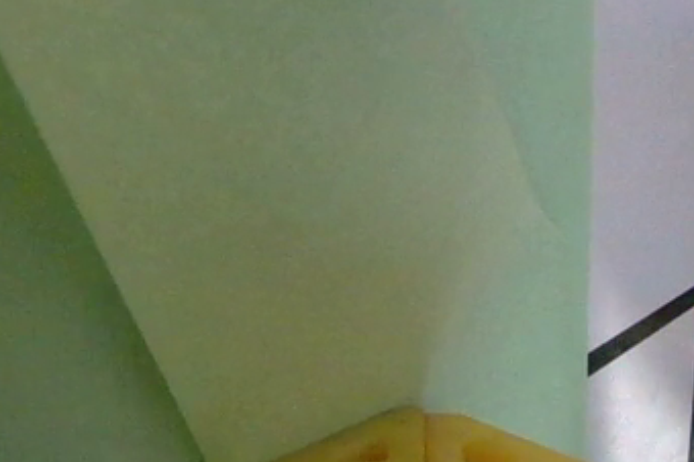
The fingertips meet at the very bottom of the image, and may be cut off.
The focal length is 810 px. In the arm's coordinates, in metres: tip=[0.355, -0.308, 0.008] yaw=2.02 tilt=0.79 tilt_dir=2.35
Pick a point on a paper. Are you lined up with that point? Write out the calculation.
Paper: at (245, 68)
Spot straight below the gripper: (407, 450)
Error right in the picture: about -0.020 m
Error up in the picture: about 0.046 m
Picture right, in the arm's axes = (cos(yaw), sin(yaw)) = (cos(2.02), sin(2.02)) = (-0.434, 0.901)
Picture up, in the arm's axes = (-sin(yaw), cos(yaw)) = (-0.901, -0.434)
Move = error right * picture right + error up * picture up = -0.020 * (-0.434, 0.901) + 0.046 * (-0.901, -0.434) = (-0.033, -0.038) m
Goal = tip + move = (0.355, -0.308) + (-0.033, -0.038) = (0.322, -0.346) m
Distance to move = sqrt((-0.033)^2 + (-0.038)^2) = 0.050 m
Lined up (within 0.02 m)? 0.050 >= 0.02, so no
